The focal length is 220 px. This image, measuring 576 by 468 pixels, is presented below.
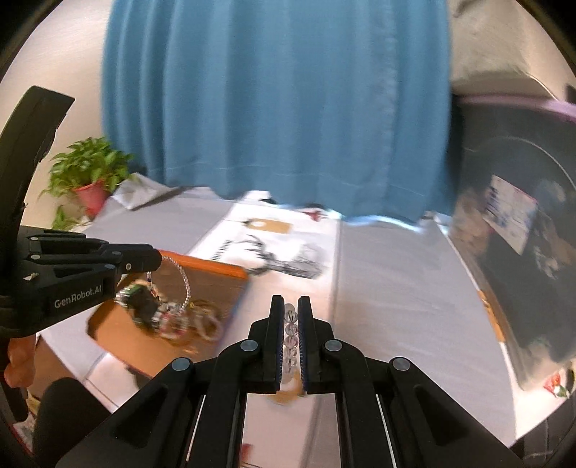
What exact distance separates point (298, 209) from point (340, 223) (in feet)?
0.463

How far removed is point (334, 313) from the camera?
343mm

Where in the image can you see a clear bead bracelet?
(290, 334)

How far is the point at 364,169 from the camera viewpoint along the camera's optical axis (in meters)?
0.513

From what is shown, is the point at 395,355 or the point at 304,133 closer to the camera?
the point at 395,355

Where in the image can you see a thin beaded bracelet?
(185, 278)

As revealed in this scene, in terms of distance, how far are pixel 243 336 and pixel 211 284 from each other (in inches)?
5.20

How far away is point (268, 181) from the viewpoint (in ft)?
2.221

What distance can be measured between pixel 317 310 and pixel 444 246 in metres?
0.422

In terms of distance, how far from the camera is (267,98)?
0.537 meters

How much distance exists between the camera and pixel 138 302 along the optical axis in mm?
303

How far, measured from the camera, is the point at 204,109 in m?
0.593

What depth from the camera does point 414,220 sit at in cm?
59.8

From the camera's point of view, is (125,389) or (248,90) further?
(248,90)

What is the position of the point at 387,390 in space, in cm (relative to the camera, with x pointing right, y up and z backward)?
(3.3, -4.9, -5.6)

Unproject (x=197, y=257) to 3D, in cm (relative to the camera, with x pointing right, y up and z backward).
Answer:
(-19.9, -3.0, -45.2)

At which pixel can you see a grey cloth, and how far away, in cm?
(396,288), 39.1 cm

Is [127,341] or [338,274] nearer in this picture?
[127,341]

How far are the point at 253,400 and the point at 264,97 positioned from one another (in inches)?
27.47

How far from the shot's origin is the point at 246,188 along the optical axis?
709 mm
